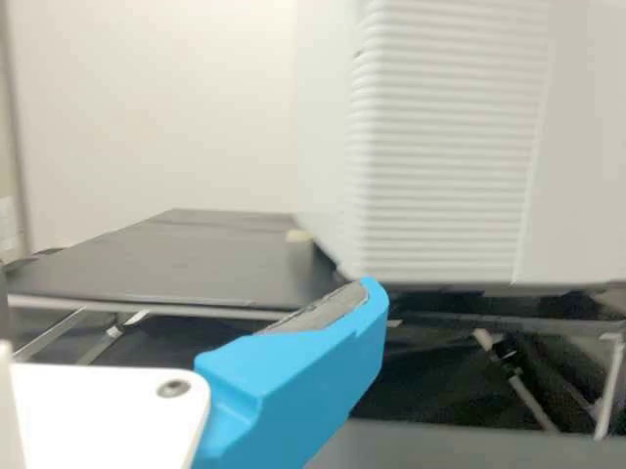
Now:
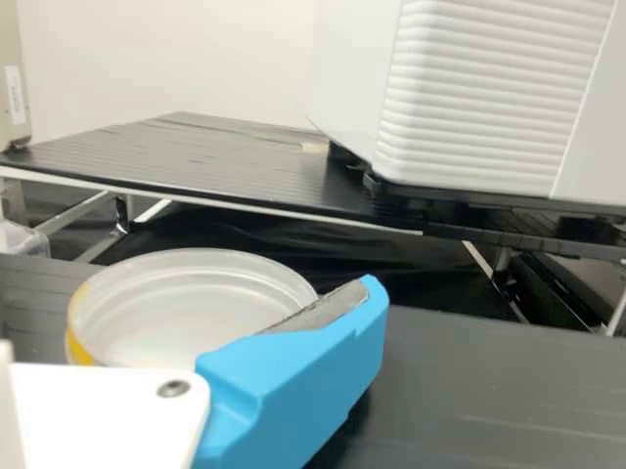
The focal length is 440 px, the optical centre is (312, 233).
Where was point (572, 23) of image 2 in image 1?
[504, 128]
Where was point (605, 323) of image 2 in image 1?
[601, 397]
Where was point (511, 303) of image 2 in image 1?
[510, 379]
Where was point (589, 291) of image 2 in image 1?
[582, 362]
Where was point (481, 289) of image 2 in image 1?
[479, 365]
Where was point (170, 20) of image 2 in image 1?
[161, 127]
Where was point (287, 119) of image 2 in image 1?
[276, 207]
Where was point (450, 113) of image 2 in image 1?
[404, 215]
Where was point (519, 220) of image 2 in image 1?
[496, 300]
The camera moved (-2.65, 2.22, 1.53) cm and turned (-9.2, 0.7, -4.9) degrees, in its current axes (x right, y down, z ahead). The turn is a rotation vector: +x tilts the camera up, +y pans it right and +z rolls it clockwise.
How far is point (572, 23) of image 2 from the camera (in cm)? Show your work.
In image 1: (504, 128)
Lens distortion: small
With the camera's turn undone = (504, 128) rotated by (9.2, -0.7, 4.9) degrees = (519, 68)
Parallax in x = 519 - 572 = -53 px
Pixels from centre = 519 - 312 = 207 px
Depth = (focal length · move right - pixels from centre · move ahead) / parallax = (440 · (-2.65) - 207 · 1.53) / (-53) = (-1166 - 316.71) / (-53) = -1482.71 / (-53) = 28.0 cm
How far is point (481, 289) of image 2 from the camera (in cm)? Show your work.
In image 1: (479, 365)
Lens distortion: small
With the camera's turn undone = (479, 365) rotated by (9.2, -0.7, 4.9) degrees = (459, 303)
Parallax in x = 459 - 481 = -22 px
Pixels from centre = 459 - 312 = 147 px
Depth = (focal length · move right - pixels from centre · move ahead) / parallax = (440 · (-2.65) - 147 · 1.53) / (-22) = (-1166 - 224.91) / (-22) = -1390.91 / (-22) = 63.2 cm
